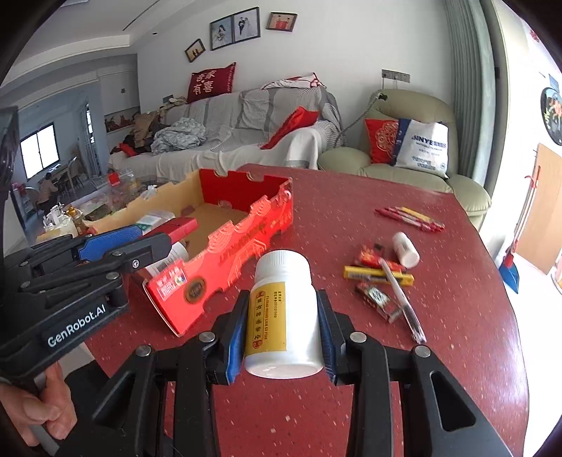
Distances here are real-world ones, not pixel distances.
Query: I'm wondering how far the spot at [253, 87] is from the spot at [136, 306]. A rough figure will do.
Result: 2.3m.
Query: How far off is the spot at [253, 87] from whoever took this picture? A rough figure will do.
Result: 1.8m.
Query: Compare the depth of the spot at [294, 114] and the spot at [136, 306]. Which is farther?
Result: The spot at [294, 114].
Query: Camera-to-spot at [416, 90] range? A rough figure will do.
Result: 1.3m.
